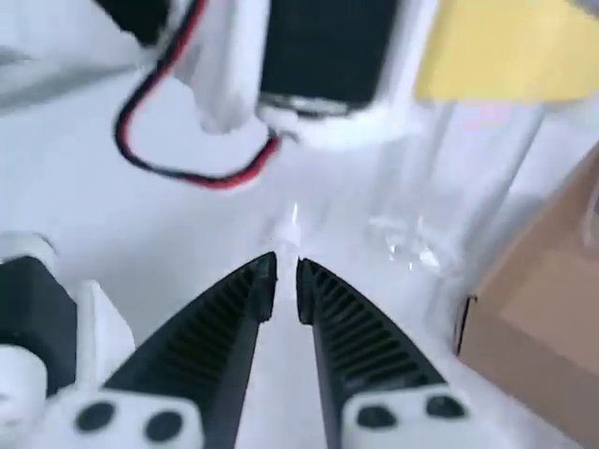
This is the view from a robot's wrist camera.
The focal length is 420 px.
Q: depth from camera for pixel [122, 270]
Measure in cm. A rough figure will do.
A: 34cm
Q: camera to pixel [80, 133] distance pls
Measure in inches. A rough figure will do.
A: 21in
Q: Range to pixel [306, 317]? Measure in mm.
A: 121mm
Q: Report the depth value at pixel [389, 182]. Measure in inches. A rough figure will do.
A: 15in
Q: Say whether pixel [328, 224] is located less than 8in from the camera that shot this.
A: Nope
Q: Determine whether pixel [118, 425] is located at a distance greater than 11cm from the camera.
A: Nope
